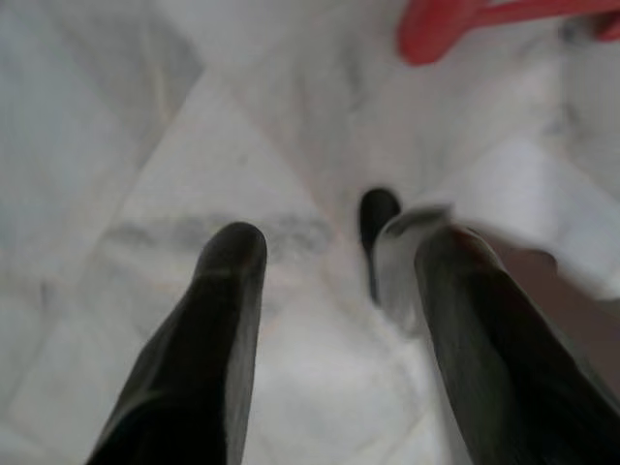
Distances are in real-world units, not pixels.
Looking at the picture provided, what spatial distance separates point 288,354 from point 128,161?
420mm

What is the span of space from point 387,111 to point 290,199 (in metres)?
0.206

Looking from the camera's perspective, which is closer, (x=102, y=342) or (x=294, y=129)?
(x=294, y=129)

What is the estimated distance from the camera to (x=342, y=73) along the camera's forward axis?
610 millimetres

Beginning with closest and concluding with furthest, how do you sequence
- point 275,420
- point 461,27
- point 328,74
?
point 461,27 → point 328,74 → point 275,420

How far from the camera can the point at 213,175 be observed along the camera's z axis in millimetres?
643

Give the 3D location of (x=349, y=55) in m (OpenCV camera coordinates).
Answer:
(0.056, -0.276, 0.606)

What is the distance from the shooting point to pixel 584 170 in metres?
0.609

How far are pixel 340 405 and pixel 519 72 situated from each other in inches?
24.12

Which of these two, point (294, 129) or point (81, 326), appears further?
point (81, 326)

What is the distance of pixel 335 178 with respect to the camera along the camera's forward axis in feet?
2.068

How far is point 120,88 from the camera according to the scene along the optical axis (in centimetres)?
63.7

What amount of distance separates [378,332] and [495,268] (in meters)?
0.598

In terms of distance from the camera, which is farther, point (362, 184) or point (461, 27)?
point (362, 184)

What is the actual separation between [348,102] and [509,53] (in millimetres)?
253

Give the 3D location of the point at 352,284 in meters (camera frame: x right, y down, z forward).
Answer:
(0.064, 0.083, 0.650)

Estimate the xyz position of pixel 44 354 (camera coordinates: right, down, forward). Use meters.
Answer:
(-0.487, 0.217, 0.709)

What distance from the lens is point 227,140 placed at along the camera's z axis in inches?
24.98

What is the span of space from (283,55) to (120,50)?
26.5 cm

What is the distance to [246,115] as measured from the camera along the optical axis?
24.71 inches

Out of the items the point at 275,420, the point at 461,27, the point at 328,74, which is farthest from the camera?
the point at 275,420

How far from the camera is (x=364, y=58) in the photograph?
0.605 m

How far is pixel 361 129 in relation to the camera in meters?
0.618
